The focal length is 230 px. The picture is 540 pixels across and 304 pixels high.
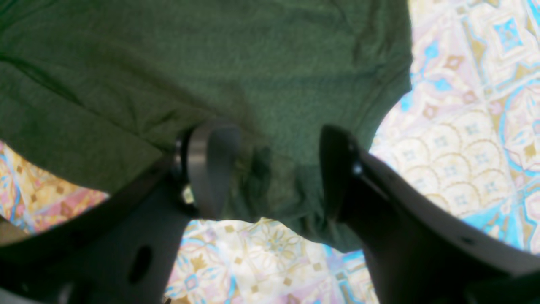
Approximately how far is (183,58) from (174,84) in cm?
2.5

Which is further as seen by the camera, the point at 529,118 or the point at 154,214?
the point at 529,118

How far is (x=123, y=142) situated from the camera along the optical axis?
21.2 centimetres

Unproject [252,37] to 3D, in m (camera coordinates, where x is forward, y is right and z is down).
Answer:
(0.205, -0.016, -0.102)

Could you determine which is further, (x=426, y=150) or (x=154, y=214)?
(x=426, y=150)

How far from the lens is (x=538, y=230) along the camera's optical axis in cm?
21.1

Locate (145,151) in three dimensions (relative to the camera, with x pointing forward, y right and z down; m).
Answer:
(0.210, -0.113, -0.001)

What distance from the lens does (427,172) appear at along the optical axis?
210 mm

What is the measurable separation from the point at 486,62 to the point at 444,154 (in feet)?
0.287

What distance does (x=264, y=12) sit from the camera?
0.203 meters

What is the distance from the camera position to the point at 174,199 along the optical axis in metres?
0.083

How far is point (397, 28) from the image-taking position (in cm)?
20.0

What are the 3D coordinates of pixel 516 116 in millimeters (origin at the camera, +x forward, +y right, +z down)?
(203, 220, -32)

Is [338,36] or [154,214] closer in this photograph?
[154,214]

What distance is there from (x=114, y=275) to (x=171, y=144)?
6.52 inches

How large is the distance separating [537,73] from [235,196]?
0.289 metres

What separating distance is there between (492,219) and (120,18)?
388mm

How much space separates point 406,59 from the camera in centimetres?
20.2

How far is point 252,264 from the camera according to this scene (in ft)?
0.740

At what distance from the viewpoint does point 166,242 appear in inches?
3.12

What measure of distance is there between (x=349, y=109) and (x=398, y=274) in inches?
6.40
